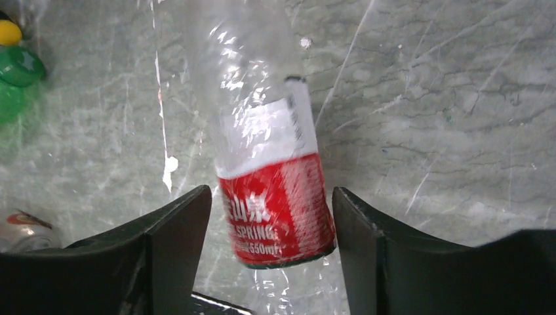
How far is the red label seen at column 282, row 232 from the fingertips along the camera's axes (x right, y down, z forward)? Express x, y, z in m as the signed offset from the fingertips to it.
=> 0.006, 0.014, -0.028
